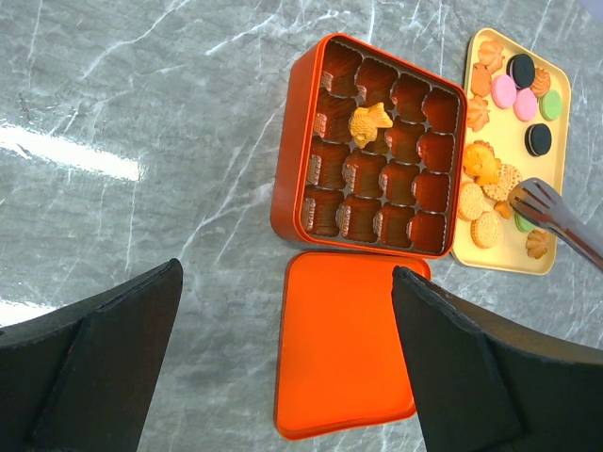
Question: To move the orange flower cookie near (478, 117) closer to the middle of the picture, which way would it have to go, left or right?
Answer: left

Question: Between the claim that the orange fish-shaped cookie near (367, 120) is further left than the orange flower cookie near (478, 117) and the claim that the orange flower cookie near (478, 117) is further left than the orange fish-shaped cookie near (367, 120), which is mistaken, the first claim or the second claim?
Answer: the second claim

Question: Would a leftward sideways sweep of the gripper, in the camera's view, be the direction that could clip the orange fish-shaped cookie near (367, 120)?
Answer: no

